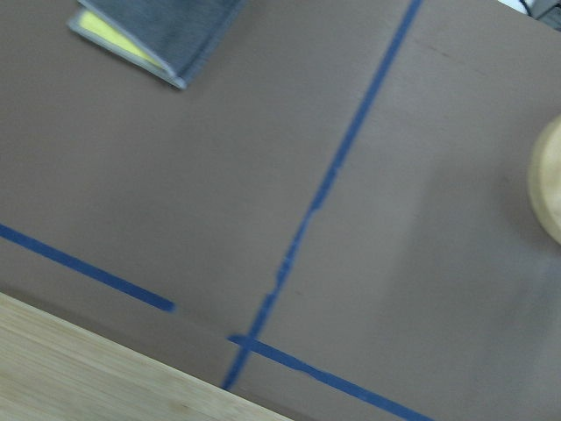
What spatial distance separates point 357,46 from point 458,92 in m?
0.11

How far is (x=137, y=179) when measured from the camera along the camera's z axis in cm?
36.0

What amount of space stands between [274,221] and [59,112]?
21.4 cm

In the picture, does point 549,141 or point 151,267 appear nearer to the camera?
point 151,267

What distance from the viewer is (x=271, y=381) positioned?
35.3 cm

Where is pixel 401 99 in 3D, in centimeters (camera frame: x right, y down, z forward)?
(11.5, -10.5, 38.9)

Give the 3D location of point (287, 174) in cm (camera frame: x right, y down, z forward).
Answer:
(0.5, -3.1, 37.2)

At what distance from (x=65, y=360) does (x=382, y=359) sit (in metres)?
0.27

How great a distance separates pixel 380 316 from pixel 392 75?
22.7 centimetres

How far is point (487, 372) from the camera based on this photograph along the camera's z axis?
1.218 feet

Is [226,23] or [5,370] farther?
[226,23]

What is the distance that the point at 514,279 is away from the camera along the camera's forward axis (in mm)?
382

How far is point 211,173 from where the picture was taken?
0.37m

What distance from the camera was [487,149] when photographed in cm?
39.2

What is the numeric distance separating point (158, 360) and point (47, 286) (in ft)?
0.37

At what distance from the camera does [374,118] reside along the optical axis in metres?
0.39

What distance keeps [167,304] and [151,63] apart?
214 mm

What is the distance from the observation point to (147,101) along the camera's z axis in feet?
1.20

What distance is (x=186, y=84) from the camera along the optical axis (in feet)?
1.21

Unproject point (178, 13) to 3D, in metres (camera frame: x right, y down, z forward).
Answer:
(-0.093, -0.176, 0.364)

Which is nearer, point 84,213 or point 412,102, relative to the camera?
point 84,213
